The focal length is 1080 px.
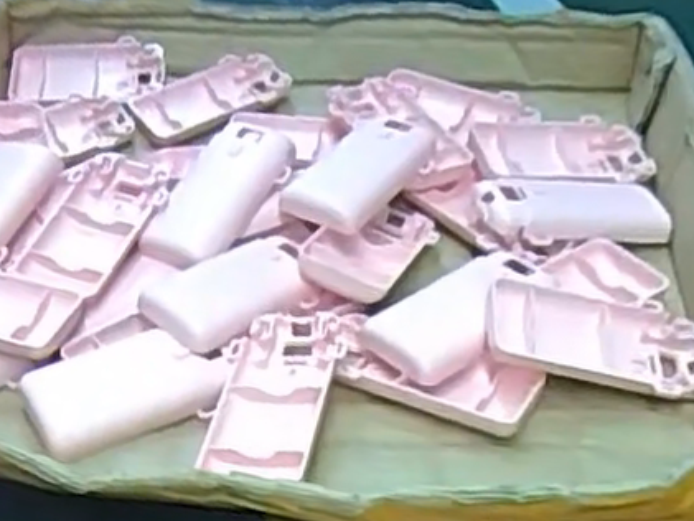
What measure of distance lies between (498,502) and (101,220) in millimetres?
261

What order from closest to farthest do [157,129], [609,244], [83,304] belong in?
[83,304] < [609,244] < [157,129]

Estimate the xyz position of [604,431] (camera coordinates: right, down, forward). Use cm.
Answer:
(10.4, 7.0, 45.9)

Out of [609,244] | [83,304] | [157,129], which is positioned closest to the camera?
[83,304]

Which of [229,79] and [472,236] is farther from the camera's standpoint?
[229,79]

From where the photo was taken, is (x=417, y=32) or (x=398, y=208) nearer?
(x=398, y=208)

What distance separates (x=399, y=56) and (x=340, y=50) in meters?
0.04

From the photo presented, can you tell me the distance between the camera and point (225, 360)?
46.8 cm

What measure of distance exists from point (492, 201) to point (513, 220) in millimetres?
18

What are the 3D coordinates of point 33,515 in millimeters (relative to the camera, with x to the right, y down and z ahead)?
(-128, 104, 428)

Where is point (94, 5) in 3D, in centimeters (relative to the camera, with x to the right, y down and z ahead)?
(-16.4, -16.6, 69.3)

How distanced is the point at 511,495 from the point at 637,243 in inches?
8.75

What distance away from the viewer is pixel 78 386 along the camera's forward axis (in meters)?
0.45

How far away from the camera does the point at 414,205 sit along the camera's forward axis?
582 mm

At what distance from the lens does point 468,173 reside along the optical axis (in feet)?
1.94

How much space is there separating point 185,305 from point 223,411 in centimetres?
5.4

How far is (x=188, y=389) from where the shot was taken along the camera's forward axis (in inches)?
18.06

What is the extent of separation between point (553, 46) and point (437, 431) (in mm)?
309

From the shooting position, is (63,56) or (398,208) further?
(63,56)

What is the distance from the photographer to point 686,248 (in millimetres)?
571

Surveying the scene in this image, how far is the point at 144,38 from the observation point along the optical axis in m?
0.69

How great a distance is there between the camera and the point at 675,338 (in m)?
0.49

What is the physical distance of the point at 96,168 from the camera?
0.56 m
